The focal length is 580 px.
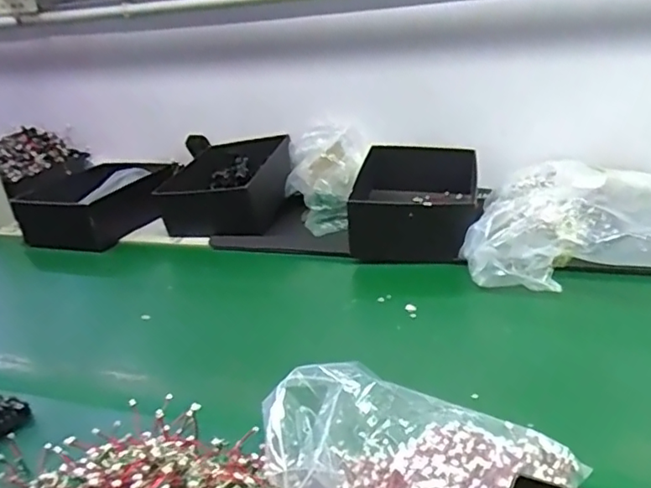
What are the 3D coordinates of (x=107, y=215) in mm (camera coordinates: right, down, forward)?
(-393, -52, 1081)

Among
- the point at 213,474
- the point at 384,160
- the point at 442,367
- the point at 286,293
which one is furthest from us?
the point at 384,160

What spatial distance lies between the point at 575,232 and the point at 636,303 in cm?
14.9

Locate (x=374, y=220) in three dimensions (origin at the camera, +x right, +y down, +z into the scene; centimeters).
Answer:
(7.0, -3.3, 82.2)

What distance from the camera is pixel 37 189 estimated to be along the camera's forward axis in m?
1.125

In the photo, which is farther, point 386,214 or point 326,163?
point 326,163

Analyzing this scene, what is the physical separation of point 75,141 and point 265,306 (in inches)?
36.15

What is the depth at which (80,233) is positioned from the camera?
106.9 centimetres

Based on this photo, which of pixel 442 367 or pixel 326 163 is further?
pixel 326 163

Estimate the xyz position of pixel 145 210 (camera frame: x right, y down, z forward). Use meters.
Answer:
(-0.337, -0.064, 1.120)

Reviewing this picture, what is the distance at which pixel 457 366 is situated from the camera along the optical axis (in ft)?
2.455

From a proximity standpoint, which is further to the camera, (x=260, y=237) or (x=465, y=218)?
(x=260, y=237)

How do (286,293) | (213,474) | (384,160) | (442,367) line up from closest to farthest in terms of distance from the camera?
(213,474) < (442,367) < (286,293) < (384,160)

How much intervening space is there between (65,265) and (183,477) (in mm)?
759

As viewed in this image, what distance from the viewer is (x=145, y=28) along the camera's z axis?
1430mm

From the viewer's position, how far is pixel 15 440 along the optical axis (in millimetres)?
584

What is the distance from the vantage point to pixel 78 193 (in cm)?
117.4

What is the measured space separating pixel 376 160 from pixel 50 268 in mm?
615

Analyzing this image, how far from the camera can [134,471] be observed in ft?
1.348

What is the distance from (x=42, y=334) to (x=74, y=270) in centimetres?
22.7

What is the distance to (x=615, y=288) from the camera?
749 millimetres

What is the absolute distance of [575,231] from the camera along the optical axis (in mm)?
693

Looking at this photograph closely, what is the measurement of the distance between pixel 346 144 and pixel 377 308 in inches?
16.76
